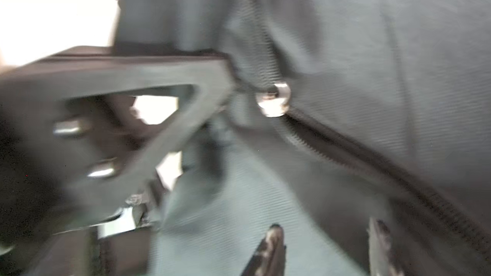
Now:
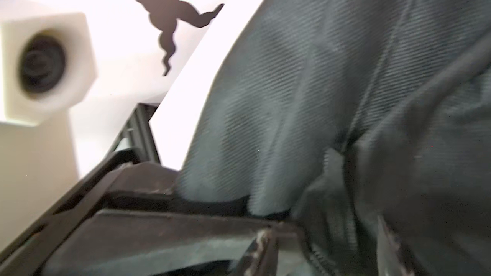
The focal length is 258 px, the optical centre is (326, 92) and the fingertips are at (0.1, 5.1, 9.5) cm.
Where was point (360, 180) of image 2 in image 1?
[264, 1]
